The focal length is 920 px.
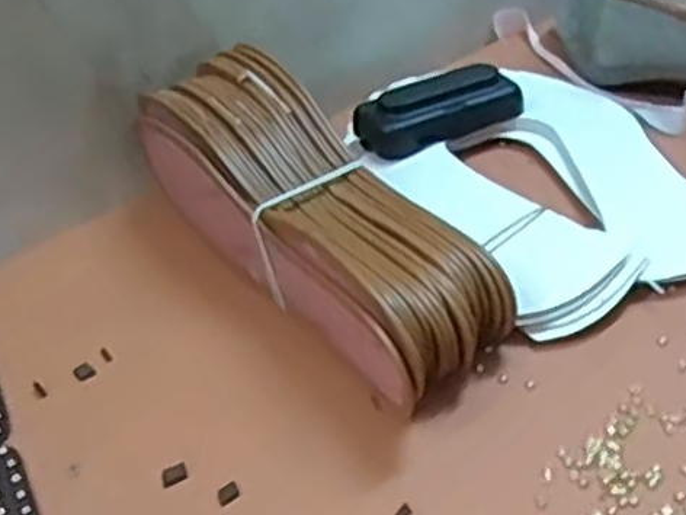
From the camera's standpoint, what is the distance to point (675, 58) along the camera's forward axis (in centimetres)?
59.1

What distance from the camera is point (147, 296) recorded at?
0.505m

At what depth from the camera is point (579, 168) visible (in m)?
0.546

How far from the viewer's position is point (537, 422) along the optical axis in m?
0.419

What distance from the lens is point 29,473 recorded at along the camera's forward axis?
417mm

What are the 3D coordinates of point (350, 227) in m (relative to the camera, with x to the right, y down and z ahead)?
(0.004, -0.015, 0.453)

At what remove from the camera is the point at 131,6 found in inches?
20.82

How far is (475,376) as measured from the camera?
1.465 feet

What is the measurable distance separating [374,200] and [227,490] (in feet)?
0.519

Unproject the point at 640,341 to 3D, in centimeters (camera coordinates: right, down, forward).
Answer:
(14.7, 4.1, 45.2)

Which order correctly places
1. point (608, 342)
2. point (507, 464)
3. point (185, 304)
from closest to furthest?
point (507, 464) → point (608, 342) → point (185, 304)

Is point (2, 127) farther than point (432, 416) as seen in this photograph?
Yes

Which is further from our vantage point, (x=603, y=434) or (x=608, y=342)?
(x=608, y=342)

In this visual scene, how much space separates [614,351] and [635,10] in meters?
0.251

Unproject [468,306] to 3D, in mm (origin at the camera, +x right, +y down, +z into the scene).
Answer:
(58, 22, 421)

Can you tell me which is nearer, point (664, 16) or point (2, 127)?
point (2, 127)

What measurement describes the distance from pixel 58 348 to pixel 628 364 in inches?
11.24

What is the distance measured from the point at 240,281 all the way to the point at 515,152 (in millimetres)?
198

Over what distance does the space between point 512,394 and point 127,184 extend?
0.267m

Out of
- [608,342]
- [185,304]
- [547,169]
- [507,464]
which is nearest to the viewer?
[507,464]

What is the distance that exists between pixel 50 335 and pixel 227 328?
92 mm

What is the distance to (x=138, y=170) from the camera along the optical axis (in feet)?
1.837

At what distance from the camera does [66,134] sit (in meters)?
0.533
